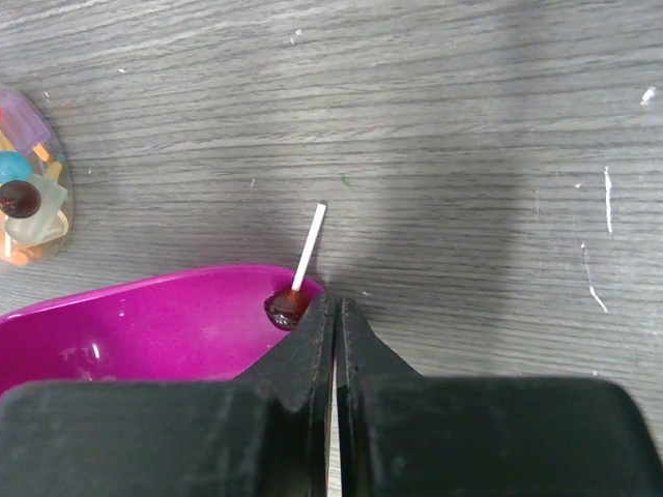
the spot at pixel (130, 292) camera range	148 millimetres
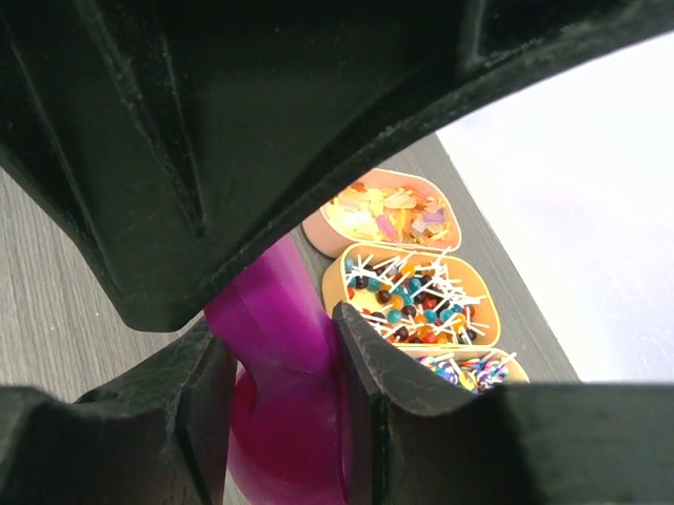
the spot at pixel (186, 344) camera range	99 millimetres
